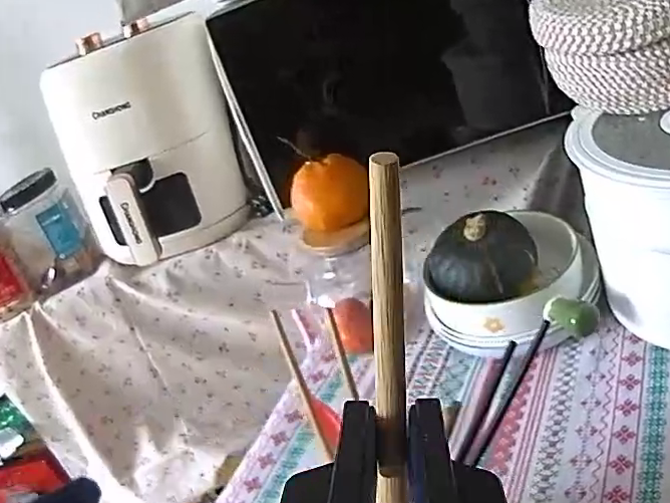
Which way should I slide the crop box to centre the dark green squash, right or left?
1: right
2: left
1: right
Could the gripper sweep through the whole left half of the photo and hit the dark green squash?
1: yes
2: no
2: no
